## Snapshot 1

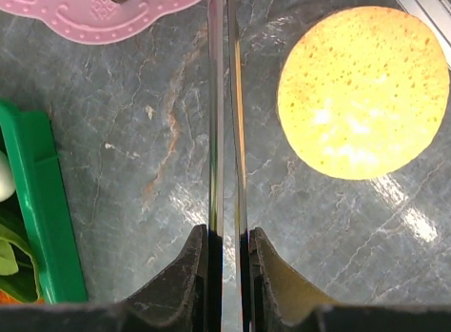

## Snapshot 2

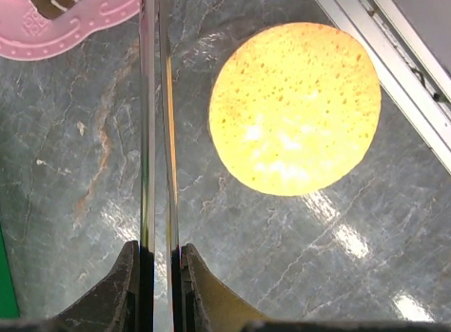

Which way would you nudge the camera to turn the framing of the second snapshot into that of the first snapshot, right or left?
left
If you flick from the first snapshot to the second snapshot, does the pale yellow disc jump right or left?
left
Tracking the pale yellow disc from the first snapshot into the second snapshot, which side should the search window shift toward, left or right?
left
